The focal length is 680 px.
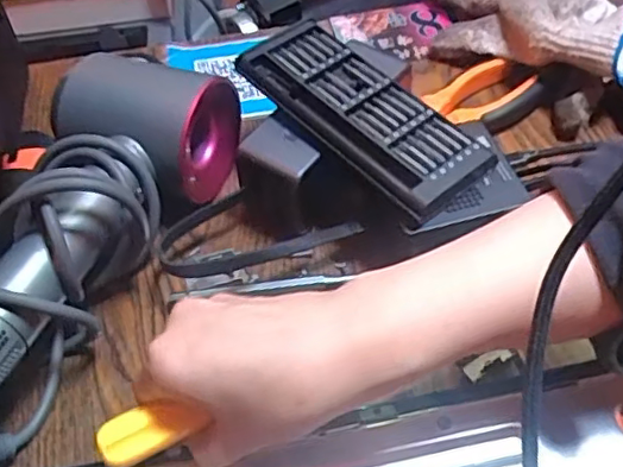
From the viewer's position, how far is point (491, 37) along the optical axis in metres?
0.491

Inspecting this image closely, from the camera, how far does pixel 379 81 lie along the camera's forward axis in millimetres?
406

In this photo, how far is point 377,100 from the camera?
0.400 meters

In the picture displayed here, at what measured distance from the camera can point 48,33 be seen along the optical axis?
66.6cm

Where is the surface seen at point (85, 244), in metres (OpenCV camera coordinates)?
(-0.121, 0.006, 0.363)

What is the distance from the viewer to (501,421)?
31.3cm

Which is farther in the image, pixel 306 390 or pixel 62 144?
pixel 62 144

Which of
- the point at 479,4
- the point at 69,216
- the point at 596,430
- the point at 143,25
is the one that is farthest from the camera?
the point at 143,25

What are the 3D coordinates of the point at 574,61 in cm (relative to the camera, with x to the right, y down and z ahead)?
(17.0, -11.1, 44.7)

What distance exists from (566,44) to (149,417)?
0.347 metres

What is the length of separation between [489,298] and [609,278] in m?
0.048

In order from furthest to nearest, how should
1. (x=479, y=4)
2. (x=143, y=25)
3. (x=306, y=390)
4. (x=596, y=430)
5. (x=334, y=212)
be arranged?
1. (x=143, y=25)
2. (x=479, y=4)
3. (x=334, y=212)
4. (x=596, y=430)
5. (x=306, y=390)

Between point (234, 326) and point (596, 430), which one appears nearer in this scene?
point (234, 326)

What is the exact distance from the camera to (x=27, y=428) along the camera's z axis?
0.341 m

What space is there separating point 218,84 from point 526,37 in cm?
20.9

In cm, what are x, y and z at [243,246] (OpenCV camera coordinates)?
(-4.2, 0.8, 41.7)

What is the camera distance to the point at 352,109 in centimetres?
39.5

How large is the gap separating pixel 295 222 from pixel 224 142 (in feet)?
0.226

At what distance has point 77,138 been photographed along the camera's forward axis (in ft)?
1.242

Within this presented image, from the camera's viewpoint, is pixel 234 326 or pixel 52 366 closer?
pixel 234 326

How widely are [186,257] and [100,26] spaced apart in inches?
14.33

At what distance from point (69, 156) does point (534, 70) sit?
31.4 centimetres

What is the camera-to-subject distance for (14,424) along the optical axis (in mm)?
345
